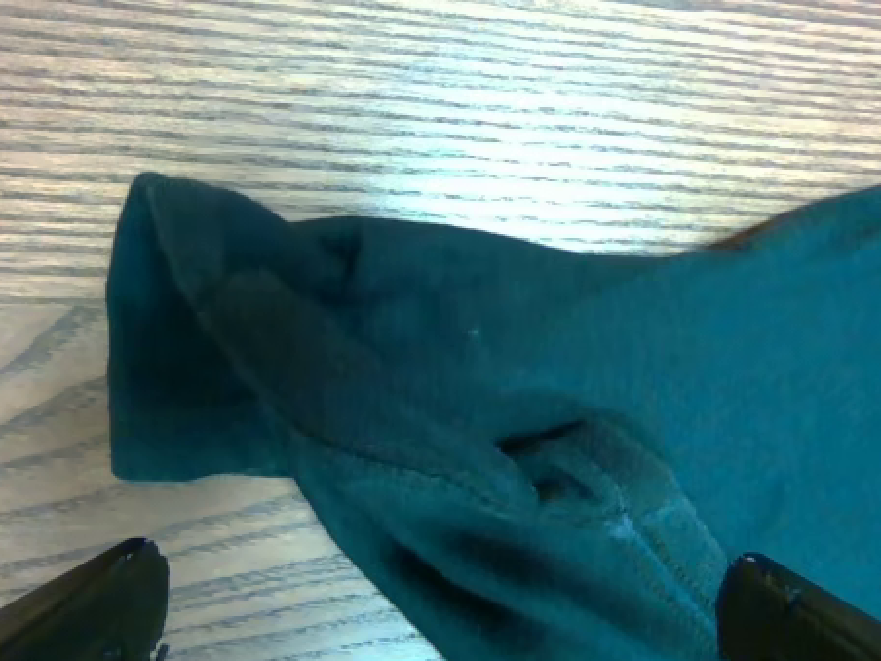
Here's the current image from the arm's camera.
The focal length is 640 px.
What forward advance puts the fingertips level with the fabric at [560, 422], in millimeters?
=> 70 mm
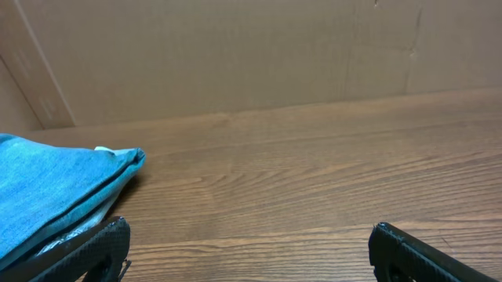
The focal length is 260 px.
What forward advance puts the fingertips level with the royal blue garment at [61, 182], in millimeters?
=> 199 mm
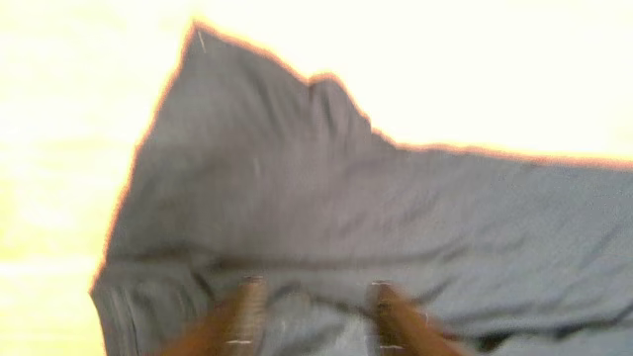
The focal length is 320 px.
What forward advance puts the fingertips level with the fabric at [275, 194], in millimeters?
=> 148 mm
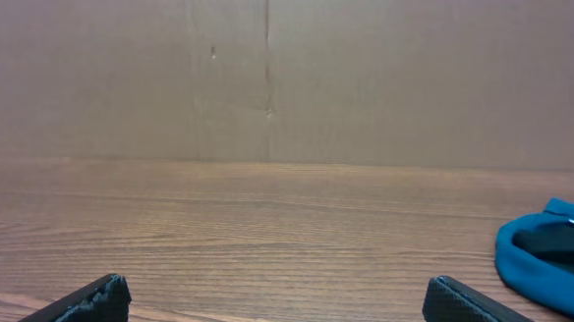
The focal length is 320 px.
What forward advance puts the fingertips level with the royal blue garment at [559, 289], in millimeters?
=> 157 mm
